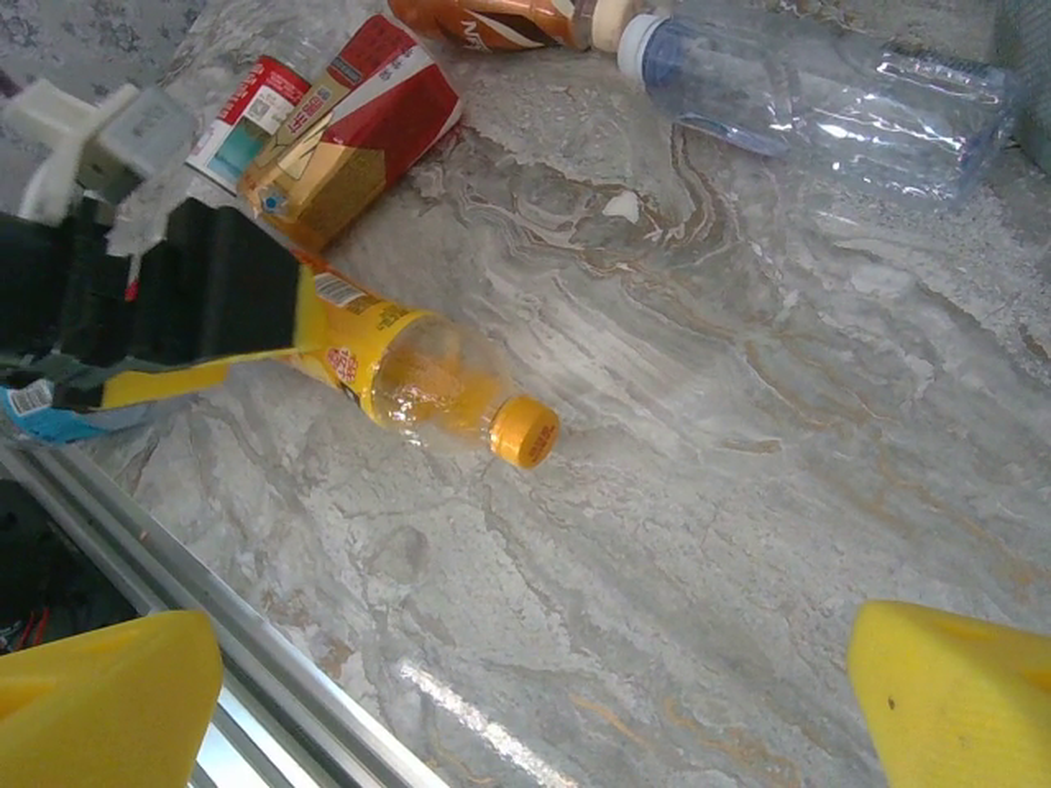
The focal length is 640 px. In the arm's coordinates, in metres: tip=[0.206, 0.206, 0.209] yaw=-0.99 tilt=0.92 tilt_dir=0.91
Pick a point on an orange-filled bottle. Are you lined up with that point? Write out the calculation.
Orange-filled bottle: pixel (486, 25)
Going straight down, the gripper lands at: (727, 657)
Offset right in the image ≈ -0.086 m
Offset up in the image ≈ 0.358 m
Image right, in the arm's axes = (cos(yaw), sin(yaw)) = (cos(-0.99), sin(-0.99)) = (0.549, -0.836)
Image up, in the arm's axes = (-sin(yaw), cos(yaw)) = (0.836, 0.549)
Move = offset right · image right + offset up · image up = -0.086 · (0.549, -0.836) + 0.358 · (0.836, 0.549) = (0.252, 0.268) m
Goal = tip + move = (0.206, 0.206) + (0.252, 0.268) = (0.458, 0.474) m
Distance to move = √(0.252² + 0.268²) = 0.368 m
Lined up (within 0.02 m)? 0.368 ≥ 0.02, so no
